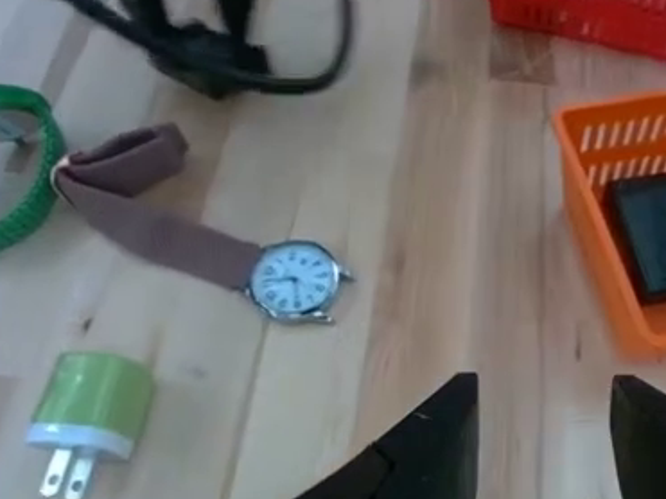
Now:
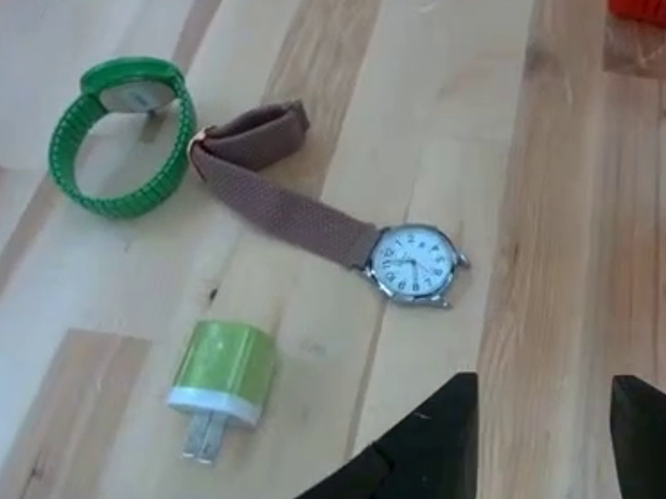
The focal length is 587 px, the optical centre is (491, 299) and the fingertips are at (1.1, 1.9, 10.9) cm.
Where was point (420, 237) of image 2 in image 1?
[302, 254]
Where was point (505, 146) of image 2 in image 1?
[389, 159]
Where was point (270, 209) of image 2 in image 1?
[144, 233]
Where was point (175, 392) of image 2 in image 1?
[34, 429]
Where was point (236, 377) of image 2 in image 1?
[101, 410]
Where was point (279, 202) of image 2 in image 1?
[154, 226]
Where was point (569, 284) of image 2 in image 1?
[455, 292]
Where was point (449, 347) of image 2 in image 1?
[334, 362]
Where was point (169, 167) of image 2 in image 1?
[33, 197]
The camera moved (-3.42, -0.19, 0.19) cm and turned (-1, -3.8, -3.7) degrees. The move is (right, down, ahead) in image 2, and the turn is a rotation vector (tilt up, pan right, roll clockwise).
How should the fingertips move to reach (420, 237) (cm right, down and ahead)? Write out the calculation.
Match in image 1: (302, 254)
Lens distortion: small
With the camera's turn undone = (302, 254) rotated by (1, 3.8, 3.7) degrees = (347, 234)
Disparity in x = 347 - 420 = -73 px
Pixels from centre = 347 - 491 = -144 px
Depth = (focal length · move right - pixels from centre · move ahead) / disparity = (587 · (-3.42) - (-144) · 0.19) / (-73) = (-2007.54 - (-27.36)) / (-73) = -1980.18 / (-73) = 27.1 cm
Right of the camera = (x - centre x) · depth / focal length = (420 - 491) · 27.1 / 587 = -3.3 cm
Down from the camera = (y - centre y) · depth / focal length = (237 - 299) · 27.1 / 587 = -2.9 cm
Offset = (right, down, depth) - fingertips = (-3.3, -2.9, 27.1) - (1.1, 1.9, 10.9) = (-4.4, -4.8, 16.2) cm
Between the fingers? no
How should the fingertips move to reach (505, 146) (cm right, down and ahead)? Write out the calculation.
Match in image 1: (389, 159)
Lens distortion: small
With the camera's turn undone = (389, 159) rotated by (1, 3.8, 3.7) degrees = (438, 144)
Disparity in x = 438 - 505 = -67 px
Pixels from centre = 438 - 491 = -53 px
Depth = (focal length · move right - pixels from centre · move ahead) / disparity = (587 · (-3.42) - (-53) · 0.19) / (-67) = (-2007.54 - (-10.07)) / (-67) = -1997.47 / (-67) = 29.8 cm
Right of the camera = (x - centre x) · depth / focal length = (505 - 491) · 29.8 / 587 = 0.7 cm
Down from the camera = (y - centre y) · depth / focal length = (146 - 299) · 29.8 / 587 = -7.8 cm
Offset = (right, down, depth) - fingertips = (0.7, -7.8, 29.8) - (1.1, 1.9, 10.9) = (-0.4, -9.7, 18.9) cm
Between the fingers? no
